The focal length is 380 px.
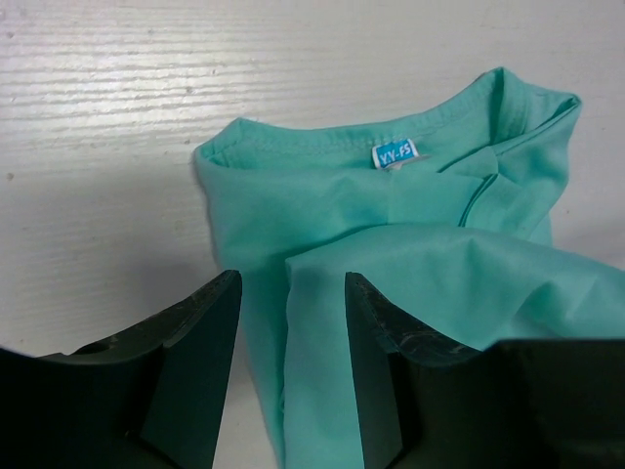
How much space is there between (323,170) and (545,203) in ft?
0.54

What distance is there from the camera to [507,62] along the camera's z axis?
24.1 centimetres

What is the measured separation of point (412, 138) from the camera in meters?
0.21

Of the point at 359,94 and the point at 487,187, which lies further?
the point at 487,187

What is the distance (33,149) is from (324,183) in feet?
0.41

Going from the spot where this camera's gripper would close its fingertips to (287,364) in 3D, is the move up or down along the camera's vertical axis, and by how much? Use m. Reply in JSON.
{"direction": "down", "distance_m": 0.050}

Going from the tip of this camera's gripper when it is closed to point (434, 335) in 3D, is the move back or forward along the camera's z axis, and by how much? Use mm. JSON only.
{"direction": "back", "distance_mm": 64}

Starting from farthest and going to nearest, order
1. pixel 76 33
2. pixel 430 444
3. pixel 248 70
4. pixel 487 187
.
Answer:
pixel 487 187
pixel 248 70
pixel 76 33
pixel 430 444

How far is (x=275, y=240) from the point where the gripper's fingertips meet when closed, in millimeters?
43

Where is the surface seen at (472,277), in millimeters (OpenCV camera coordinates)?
(85, 20, 195)

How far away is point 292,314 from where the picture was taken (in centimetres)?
18.6

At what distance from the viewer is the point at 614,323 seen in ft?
0.66

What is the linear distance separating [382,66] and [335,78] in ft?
0.10

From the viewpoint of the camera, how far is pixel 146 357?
0.226ft

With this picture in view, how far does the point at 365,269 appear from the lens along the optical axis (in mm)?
179

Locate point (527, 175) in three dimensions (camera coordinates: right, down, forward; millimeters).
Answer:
(142, -40, 242)

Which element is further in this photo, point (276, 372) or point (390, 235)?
point (276, 372)

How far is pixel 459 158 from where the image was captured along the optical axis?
0.23m

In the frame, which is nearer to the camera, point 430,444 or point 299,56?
point 430,444

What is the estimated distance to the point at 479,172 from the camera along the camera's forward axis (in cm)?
22.9

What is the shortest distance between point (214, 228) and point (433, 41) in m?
0.16

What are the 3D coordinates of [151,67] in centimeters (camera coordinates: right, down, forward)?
(-6.7, -7.4, 16.5)

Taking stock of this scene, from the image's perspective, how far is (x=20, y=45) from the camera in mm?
146

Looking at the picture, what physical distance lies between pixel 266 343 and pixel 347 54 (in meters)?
0.16

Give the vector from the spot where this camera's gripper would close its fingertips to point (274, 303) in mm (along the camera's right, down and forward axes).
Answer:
(-10, 17, 50)

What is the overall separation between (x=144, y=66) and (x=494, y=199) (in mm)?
207

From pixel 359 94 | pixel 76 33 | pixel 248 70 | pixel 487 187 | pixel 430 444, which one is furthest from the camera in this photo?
pixel 487 187
